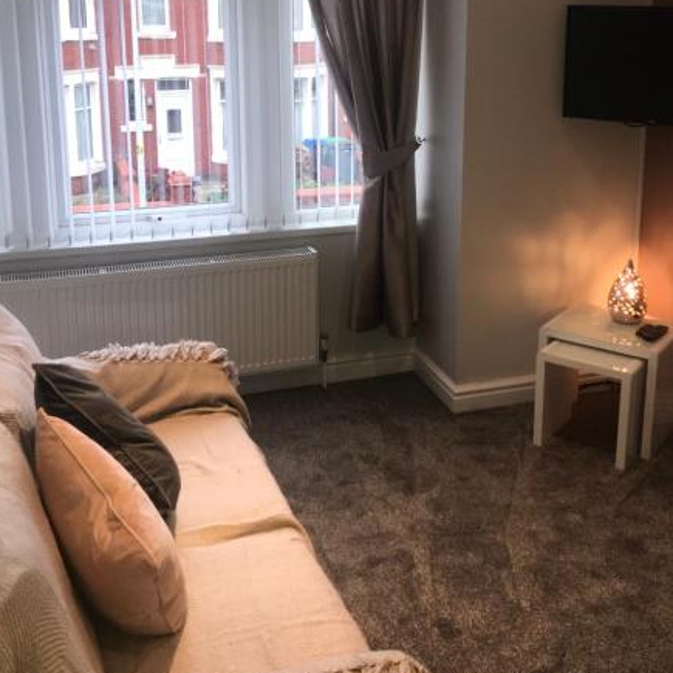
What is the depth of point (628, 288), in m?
3.645
